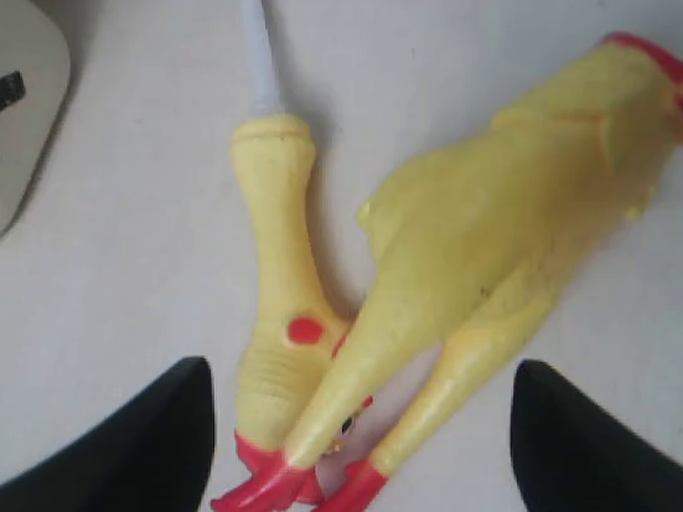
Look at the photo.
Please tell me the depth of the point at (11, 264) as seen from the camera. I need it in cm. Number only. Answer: 34.1
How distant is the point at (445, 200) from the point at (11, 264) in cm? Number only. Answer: 25.7
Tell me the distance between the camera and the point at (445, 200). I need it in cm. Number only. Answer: 19.9
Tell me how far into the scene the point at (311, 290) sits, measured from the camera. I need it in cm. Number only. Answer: 26.4
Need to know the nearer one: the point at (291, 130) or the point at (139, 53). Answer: point at (291, 130)
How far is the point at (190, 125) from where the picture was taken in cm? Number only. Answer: 32.7
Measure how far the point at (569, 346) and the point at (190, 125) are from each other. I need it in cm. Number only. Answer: 21.8
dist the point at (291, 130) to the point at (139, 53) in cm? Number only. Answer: 13.2
